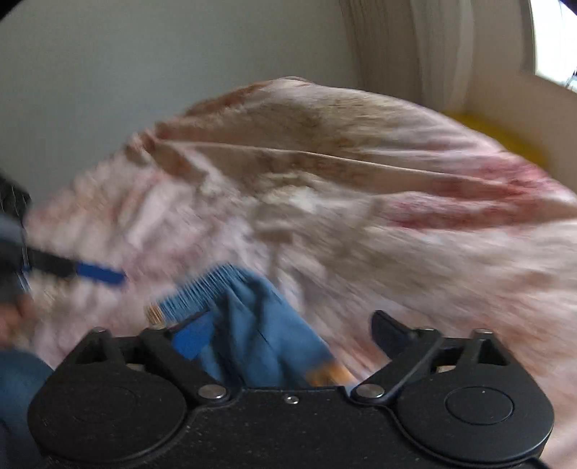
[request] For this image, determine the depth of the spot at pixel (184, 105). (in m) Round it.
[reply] 1.39
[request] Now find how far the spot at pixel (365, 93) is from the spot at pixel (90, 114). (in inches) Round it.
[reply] 64
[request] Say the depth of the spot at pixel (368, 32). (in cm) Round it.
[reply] 135
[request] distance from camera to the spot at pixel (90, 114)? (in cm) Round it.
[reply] 111
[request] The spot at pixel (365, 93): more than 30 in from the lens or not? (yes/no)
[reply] No.
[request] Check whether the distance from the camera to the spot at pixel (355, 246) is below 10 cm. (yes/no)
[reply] No.
